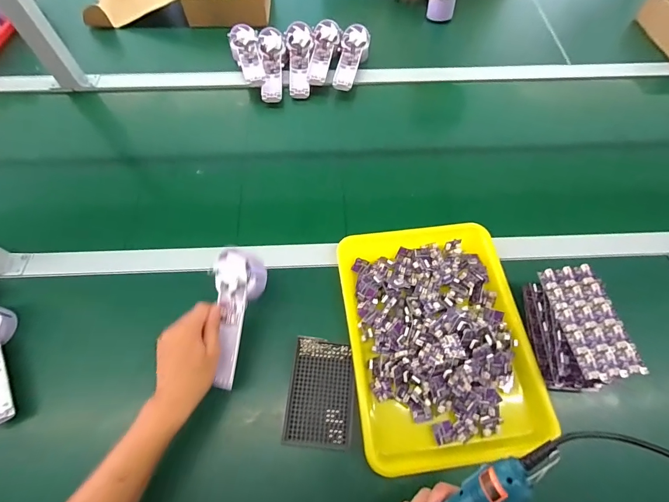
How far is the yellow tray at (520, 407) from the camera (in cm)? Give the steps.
Edges: (433, 227), (466, 466)
Real size ≈ 35.8 cm
Apparent size = √((466 − 433)² + (466 − 227)²) = 241 px
Focal length ≈ 350 px
Depth = focal length × real size / apparent size = 350 × 35.8 / 241 = 52.0 cm
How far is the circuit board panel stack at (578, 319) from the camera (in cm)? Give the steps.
Edges: (551, 268), (594, 390)
Real size ≈ 17.7 cm
Apparent size = √((594 − 551)² + (390 − 268)²) = 129 px
Depth = focal length × real size / apparent size = 350 × 17.7 / 129 = 48.0 cm
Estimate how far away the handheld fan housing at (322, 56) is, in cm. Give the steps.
Edges: (328, 19), (320, 85)
Real size ≈ 14.8 cm
Apparent size = √((328 − 320)² + (85 − 19)²) = 66 px
Depth = focal length × real size / apparent size = 350 × 14.8 / 66 = 78.5 cm
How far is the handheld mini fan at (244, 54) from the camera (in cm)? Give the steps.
Edges: (240, 23), (252, 85)
Real size ≈ 13.7 cm
Apparent size = √((252 − 240)² + (85 − 23)²) = 63 px
Depth = focal length × real size / apparent size = 350 × 13.7 / 63 = 76.1 cm
